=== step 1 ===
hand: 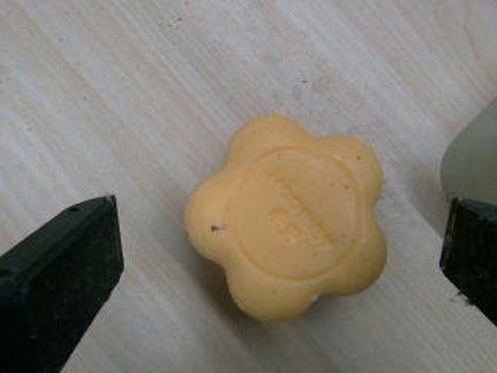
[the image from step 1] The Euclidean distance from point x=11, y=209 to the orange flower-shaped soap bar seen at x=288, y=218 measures 10.8 cm.
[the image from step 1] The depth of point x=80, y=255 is 7.2 cm.
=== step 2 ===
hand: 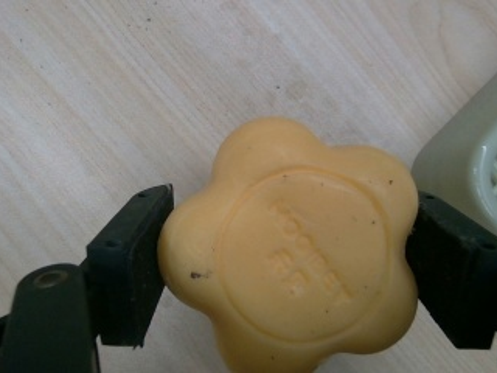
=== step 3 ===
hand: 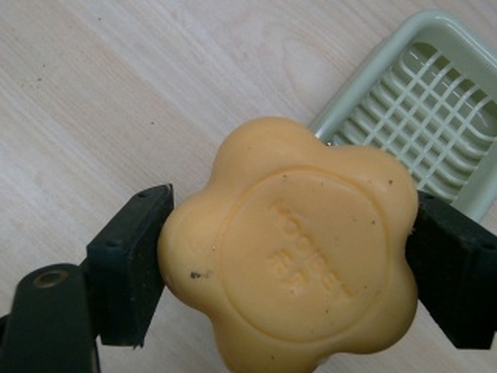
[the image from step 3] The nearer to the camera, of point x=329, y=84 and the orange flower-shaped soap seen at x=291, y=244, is the orange flower-shaped soap seen at x=291, y=244.
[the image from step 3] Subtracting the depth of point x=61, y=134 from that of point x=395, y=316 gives -8.8 cm.
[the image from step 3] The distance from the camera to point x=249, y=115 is 17.7 cm.
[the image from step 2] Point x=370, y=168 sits 7.6 cm from the camera.
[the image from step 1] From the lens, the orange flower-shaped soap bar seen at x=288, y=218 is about 9.8 cm away.
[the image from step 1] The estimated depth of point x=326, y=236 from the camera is 9.7 cm.
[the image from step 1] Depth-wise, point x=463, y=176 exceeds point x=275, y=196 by 2.6 cm.
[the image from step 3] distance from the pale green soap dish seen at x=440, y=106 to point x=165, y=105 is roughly 14.6 cm
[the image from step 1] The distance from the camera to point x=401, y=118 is 14.0 cm.
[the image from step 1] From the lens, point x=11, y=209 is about 12.9 cm away.
